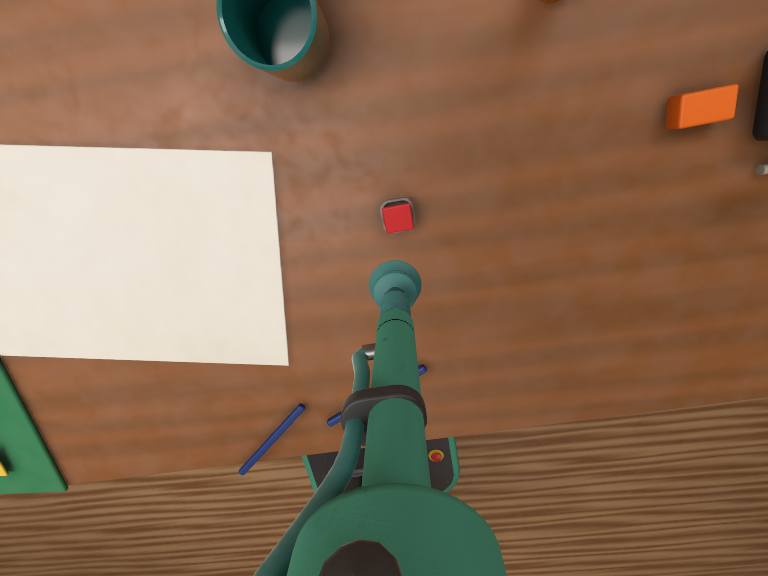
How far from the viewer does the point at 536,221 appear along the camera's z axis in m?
0.405

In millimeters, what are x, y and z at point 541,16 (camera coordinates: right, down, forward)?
(144, -248, 337)

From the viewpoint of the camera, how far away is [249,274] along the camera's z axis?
1.420ft

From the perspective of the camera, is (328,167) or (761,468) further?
(761,468)

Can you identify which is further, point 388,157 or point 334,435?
point 334,435

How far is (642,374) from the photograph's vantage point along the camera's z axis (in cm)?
47.2

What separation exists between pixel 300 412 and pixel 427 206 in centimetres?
31.5

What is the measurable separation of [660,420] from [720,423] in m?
0.228

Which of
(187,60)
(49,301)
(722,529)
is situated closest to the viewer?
(187,60)

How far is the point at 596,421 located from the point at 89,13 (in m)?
1.716

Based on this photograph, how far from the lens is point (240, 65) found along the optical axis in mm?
358

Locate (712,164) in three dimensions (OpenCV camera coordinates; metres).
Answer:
(0.337, -0.127, 0.380)

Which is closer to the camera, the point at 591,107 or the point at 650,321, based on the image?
the point at 591,107

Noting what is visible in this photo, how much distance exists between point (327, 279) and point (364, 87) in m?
0.206

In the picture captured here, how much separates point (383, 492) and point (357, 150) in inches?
14.29

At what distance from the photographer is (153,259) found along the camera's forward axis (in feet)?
1.407

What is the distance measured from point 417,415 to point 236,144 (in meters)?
0.368

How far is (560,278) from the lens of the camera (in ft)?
1.405

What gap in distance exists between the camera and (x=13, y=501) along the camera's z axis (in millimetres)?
1662

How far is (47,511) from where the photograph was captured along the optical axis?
168.1 centimetres

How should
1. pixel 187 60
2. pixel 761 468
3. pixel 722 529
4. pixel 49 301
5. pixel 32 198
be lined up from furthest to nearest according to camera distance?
pixel 722 529 > pixel 761 468 > pixel 49 301 > pixel 32 198 > pixel 187 60

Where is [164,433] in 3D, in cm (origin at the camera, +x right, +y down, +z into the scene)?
(-31.3, 20.8, 52.7)

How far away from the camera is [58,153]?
38.9cm
